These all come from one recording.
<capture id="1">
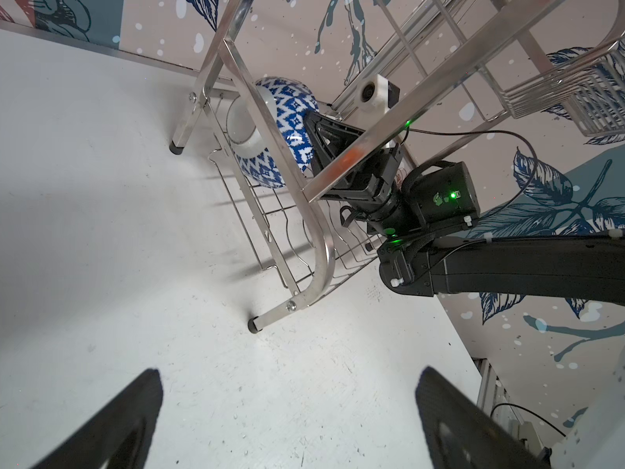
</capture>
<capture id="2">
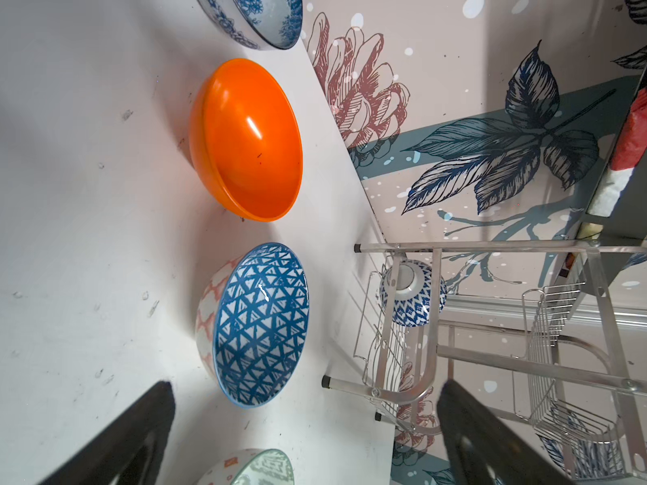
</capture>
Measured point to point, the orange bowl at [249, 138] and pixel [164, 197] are 3.6 inches apart.
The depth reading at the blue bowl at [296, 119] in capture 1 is 10.1 inches.
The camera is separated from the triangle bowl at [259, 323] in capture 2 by 10.3 inches.
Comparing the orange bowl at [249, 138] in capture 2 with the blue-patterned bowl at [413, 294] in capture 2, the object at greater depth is the blue-patterned bowl.
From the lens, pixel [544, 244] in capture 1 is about 11.5 inches away.
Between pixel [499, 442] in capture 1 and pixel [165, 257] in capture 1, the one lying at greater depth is pixel [165, 257] in capture 1.
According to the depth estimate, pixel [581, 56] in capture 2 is 14.5 inches from the camera.
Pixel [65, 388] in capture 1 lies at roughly 6.8 inches from the camera.
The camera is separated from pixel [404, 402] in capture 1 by 16.6 inches.
